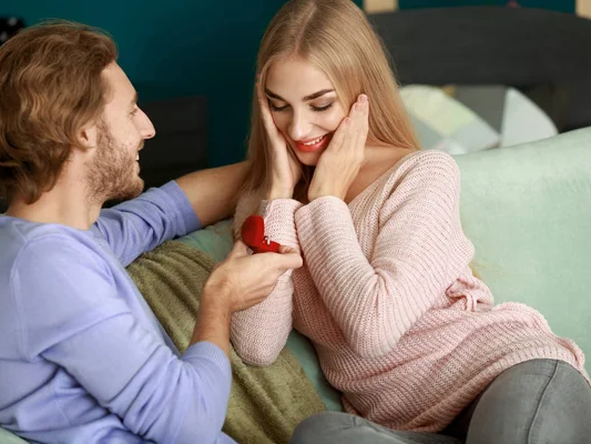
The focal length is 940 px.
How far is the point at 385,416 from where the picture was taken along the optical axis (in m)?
1.72

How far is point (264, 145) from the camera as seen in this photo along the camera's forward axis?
1887 mm

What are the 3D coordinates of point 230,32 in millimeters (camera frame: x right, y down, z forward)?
(-247, -715, 3559)

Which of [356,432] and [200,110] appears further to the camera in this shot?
[200,110]

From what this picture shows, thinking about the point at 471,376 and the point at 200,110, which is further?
the point at 200,110

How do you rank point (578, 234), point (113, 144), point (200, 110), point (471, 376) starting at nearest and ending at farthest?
point (113, 144)
point (471, 376)
point (578, 234)
point (200, 110)

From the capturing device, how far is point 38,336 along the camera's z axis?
123 centimetres

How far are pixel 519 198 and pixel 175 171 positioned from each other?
138 centimetres

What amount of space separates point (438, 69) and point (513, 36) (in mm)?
328

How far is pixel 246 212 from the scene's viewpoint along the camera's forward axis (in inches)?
73.8

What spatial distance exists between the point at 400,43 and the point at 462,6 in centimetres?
42

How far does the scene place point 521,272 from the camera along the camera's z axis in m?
2.04

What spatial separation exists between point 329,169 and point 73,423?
0.68m

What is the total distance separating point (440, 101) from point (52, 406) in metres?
2.48

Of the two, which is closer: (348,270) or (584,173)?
(348,270)

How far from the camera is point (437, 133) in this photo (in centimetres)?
343

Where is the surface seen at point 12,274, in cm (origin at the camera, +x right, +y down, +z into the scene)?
(-37, 7, 123)

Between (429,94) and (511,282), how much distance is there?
5.18ft

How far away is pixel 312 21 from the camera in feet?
5.77

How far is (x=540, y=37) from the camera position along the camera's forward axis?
11.5 ft

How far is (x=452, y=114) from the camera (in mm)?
3552

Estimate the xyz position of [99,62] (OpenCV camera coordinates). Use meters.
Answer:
(-0.28, -0.23, 1.35)

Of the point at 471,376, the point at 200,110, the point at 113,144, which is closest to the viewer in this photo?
the point at 113,144
